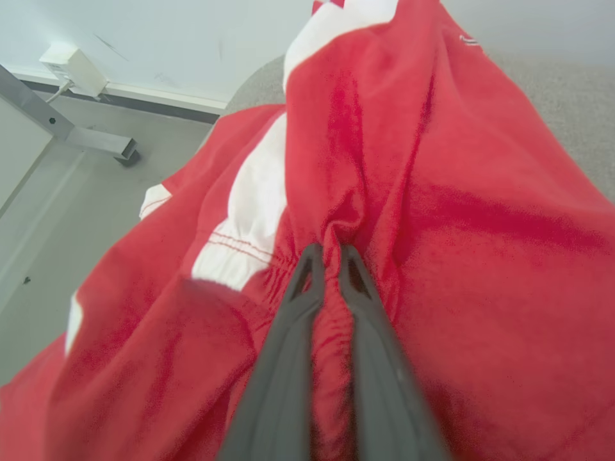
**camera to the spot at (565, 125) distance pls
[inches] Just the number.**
5.4

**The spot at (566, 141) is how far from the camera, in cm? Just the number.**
13.2

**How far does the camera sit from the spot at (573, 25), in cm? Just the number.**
26.1

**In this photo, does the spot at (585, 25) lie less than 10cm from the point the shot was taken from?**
no

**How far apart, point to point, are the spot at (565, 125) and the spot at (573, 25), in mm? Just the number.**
218

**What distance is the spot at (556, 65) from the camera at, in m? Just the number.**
0.159

